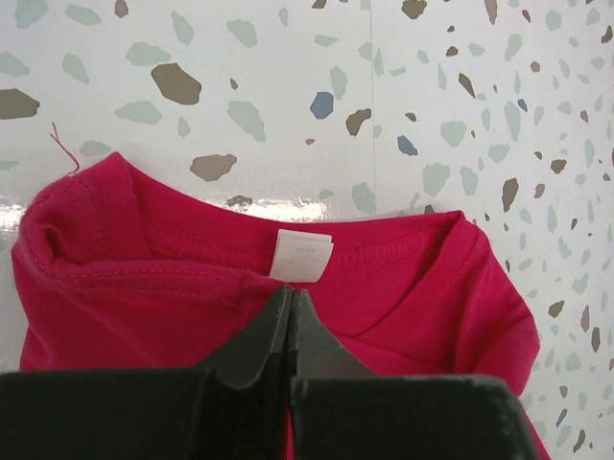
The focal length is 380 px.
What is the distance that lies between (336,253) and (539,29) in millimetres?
230

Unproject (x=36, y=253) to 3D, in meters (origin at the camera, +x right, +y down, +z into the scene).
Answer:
(-0.085, 0.006, 0.114)

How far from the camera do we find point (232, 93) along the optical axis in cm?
17.3

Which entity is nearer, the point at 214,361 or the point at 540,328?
the point at 214,361

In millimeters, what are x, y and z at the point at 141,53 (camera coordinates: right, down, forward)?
(-72, -76, 156)

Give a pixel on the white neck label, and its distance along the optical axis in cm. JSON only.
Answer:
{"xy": [300, 255], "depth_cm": 16.6}

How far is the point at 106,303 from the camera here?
0.135 metres

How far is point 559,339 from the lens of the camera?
28.1cm

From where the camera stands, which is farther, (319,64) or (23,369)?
(319,64)

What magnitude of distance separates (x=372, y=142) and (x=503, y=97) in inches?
4.46

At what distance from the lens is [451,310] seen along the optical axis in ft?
0.719

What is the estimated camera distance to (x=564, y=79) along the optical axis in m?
0.278

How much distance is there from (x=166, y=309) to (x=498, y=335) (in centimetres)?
18.2

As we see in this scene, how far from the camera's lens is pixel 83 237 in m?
0.127

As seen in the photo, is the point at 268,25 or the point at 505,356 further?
the point at 505,356

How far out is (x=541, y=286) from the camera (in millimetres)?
271

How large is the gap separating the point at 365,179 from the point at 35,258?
150 mm

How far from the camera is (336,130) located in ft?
0.644
